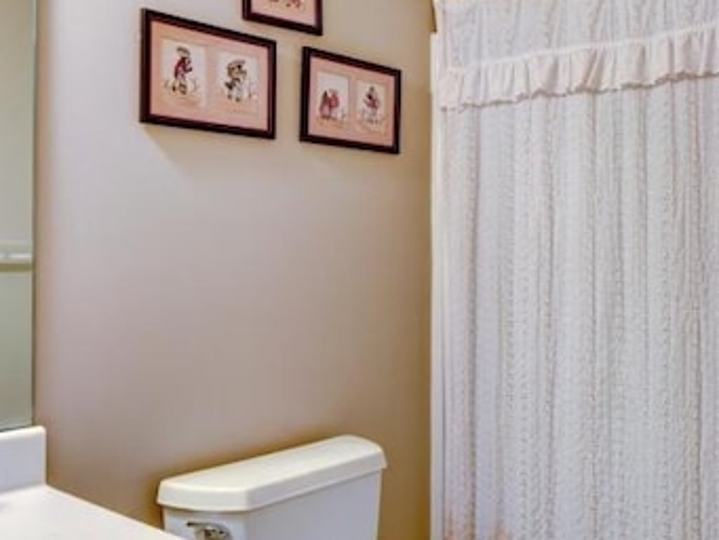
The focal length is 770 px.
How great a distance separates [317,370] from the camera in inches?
70.7

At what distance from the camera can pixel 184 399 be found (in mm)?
1565

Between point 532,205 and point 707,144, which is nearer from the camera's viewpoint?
point 707,144

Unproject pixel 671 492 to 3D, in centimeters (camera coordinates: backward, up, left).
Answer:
(-157, -47, -66)

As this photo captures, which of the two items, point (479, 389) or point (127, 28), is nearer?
point (127, 28)

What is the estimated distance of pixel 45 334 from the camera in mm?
1381

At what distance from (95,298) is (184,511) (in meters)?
0.42

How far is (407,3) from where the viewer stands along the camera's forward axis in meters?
1.96

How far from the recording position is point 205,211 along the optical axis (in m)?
1.58

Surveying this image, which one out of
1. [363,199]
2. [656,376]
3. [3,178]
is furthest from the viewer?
[363,199]

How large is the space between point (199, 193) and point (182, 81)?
22cm

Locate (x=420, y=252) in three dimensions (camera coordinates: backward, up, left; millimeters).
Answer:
(-2023, 48, -165)

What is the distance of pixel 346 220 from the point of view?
1.85 m

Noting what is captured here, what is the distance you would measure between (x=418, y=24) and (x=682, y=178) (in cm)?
83

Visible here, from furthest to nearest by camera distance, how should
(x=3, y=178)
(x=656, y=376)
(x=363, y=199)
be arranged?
(x=363, y=199)
(x=656, y=376)
(x=3, y=178)

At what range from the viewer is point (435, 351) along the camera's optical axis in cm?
202

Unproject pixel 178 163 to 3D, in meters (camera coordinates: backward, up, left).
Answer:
(-1.54, 0.21, 0.34)

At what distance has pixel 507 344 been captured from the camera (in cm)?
185

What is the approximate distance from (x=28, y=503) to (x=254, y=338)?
535 mm

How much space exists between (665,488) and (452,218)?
82cm

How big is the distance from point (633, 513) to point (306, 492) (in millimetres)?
710

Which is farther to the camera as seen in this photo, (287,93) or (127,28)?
(287,93)

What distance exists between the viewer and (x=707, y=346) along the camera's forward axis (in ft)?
4.94
